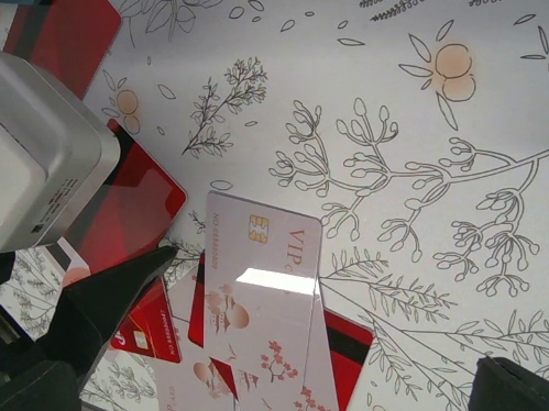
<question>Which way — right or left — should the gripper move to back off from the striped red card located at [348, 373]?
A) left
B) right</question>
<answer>A</answer>
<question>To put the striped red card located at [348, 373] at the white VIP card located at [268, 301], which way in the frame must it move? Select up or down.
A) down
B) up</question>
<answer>B</answer>
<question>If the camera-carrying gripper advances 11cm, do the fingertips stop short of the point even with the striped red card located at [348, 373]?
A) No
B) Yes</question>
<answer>A</answer>
